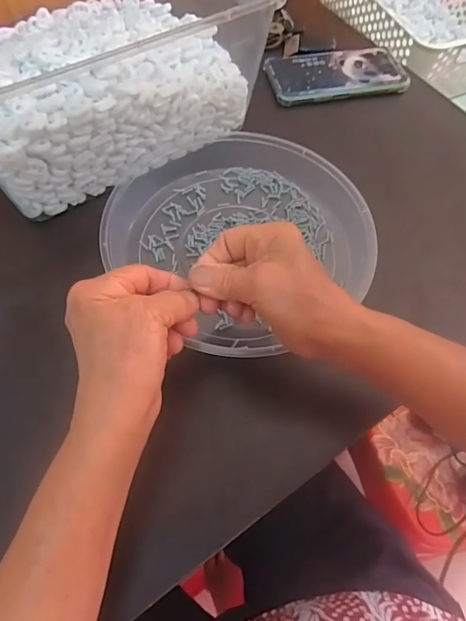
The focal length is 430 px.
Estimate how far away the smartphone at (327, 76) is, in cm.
52.0
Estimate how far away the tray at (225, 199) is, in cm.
39.2
